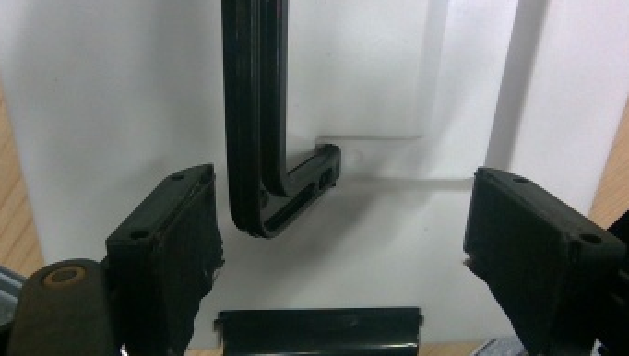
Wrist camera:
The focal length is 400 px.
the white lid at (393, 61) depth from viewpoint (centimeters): 11.8
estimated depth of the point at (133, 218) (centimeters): 7.3
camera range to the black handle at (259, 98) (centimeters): 7.4
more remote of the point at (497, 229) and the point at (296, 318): point at (296, 318)
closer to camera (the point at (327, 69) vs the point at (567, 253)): point at (567, 253)
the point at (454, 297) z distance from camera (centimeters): 14.6
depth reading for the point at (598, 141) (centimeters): 12.9
